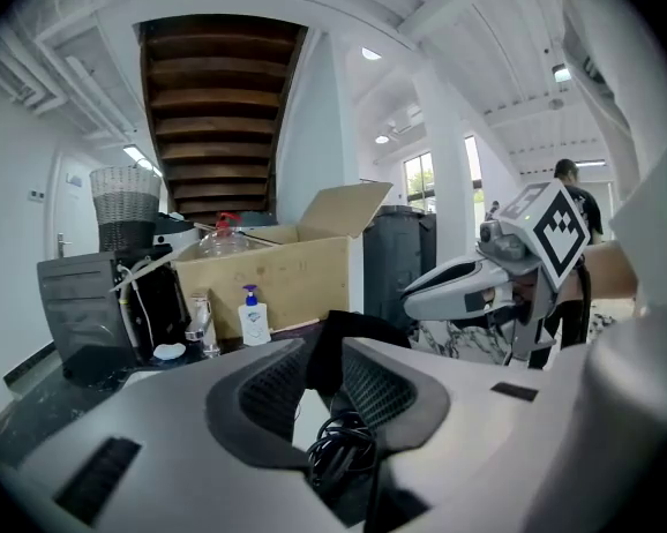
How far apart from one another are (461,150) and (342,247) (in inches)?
51.62

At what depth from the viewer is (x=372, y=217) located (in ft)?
1.893

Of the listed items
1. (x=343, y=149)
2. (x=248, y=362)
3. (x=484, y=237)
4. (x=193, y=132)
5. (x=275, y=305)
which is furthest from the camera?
(x=193, y=132)

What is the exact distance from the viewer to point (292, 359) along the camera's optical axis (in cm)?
9.6

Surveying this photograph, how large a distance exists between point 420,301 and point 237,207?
2.543 m

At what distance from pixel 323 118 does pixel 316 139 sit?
0.504ft

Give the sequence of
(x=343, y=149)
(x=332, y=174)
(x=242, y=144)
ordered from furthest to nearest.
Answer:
(x=242, y=144), (x=332, y=174), (x=343, y=149)

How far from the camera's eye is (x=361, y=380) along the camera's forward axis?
0.092 metres

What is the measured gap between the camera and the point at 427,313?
6.22 inches

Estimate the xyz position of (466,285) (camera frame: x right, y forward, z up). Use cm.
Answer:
(11.8, 13.5, -1.8)

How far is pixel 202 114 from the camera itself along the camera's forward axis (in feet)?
3.360

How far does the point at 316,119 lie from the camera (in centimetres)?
98.3

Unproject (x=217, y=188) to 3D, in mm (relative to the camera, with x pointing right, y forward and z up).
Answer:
(-1426, 1766, 951)

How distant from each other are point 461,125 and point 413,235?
109.3 cm

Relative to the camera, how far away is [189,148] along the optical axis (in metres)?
1.213

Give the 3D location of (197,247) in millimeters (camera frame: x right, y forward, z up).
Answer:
(-586, 630, 76)

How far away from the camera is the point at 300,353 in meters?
0.102

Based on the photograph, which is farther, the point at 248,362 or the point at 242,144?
the point at 242,144

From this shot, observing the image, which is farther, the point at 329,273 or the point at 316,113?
the point at 316,113

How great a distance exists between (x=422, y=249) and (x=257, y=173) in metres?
1.960

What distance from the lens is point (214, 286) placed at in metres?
0.413

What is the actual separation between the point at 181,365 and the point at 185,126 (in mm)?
1942

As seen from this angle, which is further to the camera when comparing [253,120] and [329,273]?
[253,120]
